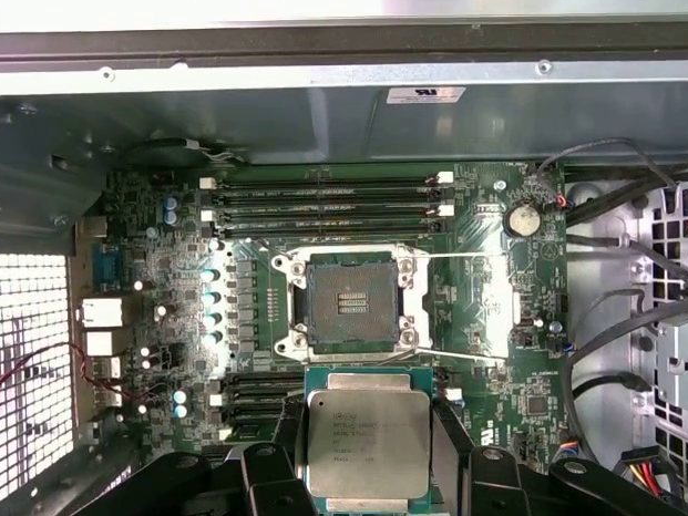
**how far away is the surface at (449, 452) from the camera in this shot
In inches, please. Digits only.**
5

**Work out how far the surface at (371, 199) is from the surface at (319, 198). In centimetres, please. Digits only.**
3

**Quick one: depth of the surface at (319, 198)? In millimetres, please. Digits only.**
285

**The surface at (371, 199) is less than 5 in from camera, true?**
no

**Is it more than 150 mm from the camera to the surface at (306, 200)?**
yes

